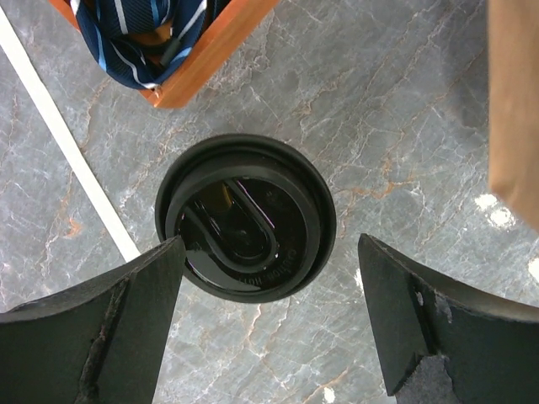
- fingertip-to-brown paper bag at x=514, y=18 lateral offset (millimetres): right: 152
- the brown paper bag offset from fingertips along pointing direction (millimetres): 139
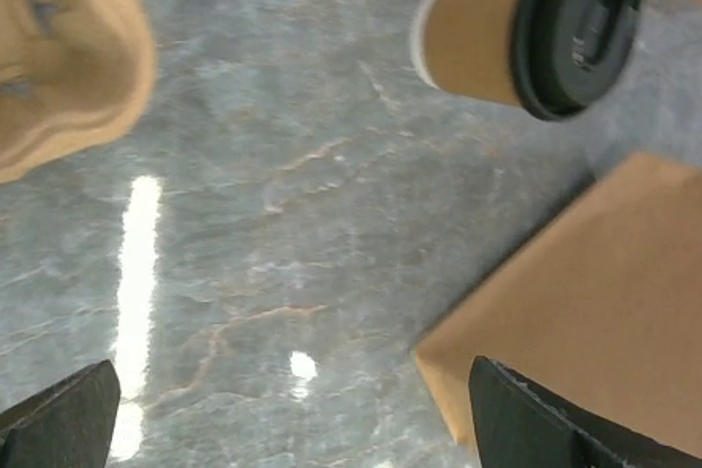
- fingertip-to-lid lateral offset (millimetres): right: 137
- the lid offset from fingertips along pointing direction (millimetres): 214
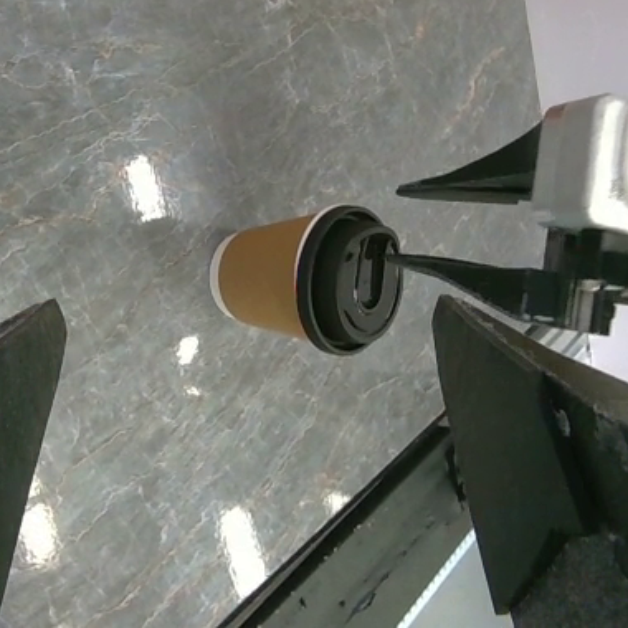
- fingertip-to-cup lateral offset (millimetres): right: 34
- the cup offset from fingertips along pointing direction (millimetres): 128
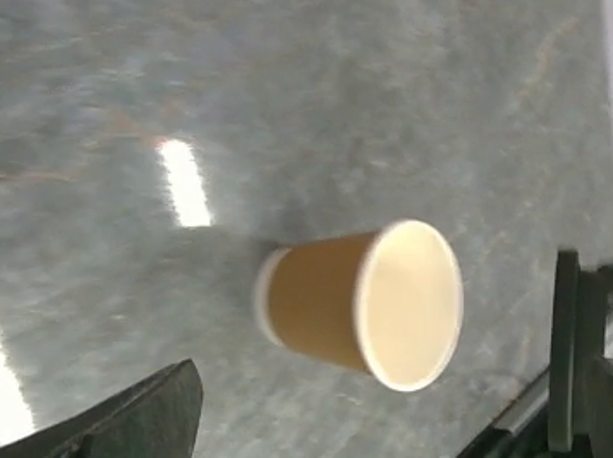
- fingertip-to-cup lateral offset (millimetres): left: 36
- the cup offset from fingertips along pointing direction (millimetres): 133
